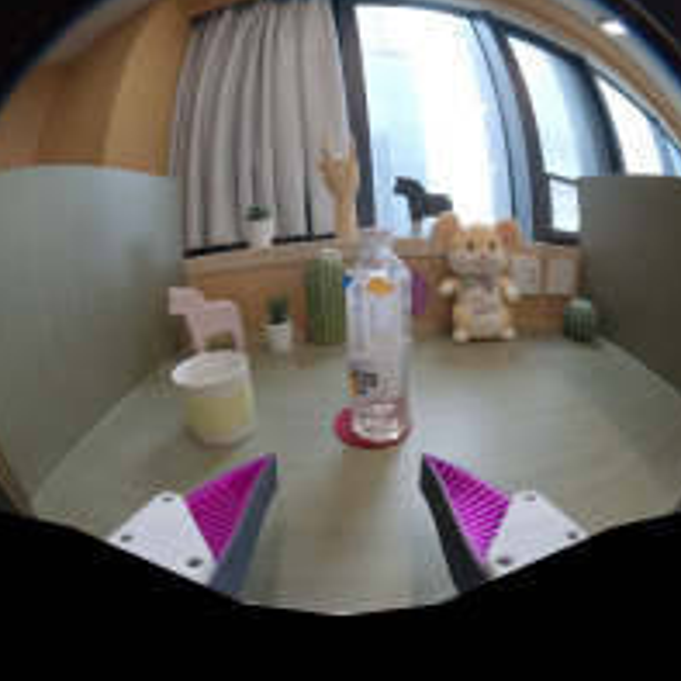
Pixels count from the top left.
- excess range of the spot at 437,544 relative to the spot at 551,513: 11 cm
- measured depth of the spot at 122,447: 30 cm
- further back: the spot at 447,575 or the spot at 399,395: The spot at 399,395
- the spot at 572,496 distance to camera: 19 cm
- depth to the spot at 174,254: 59 cm
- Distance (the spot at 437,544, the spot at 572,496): 14 cm
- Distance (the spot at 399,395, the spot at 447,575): 18 cm
